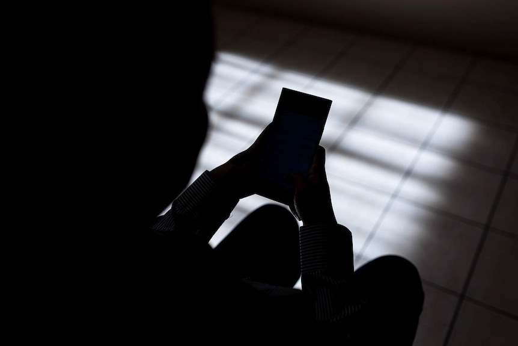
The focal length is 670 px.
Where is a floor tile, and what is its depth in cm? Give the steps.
Location: (427, 244)
Endpoints: (380, 224), (472, 260)
Apparent span = √((472 - 380)² + (260 - 224)²) = 99 px
Actual span ≈ 29.7 cm
Distance from the camera = focal length × actual span / apparent span = 670 × 29.7 / 99 = 201.0 cm
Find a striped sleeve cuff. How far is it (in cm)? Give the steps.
Location: (326, 248)
Endpoints: (300, 248), (352, 248)
Apparent span = 352 - 300 = 52 px
Actual span ≈ 9.6 cm
Distance from the camera = focal length × actual span / apparent span = 670 × 9.6 / 52 = 123.7 cm
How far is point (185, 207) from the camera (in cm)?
131.2
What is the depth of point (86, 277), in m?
0.974
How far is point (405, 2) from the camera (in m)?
3.000
